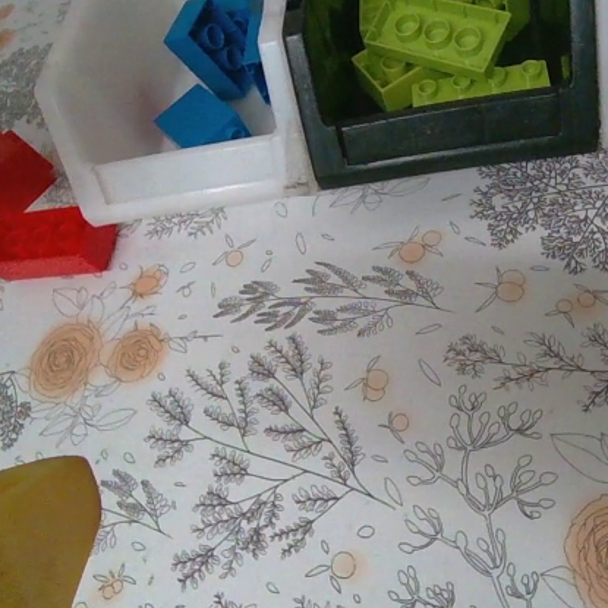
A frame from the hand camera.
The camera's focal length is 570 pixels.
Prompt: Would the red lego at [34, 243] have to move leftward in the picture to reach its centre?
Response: No

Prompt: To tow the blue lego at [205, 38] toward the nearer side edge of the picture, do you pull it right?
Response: No

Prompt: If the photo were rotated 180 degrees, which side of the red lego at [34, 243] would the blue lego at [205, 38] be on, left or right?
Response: Left

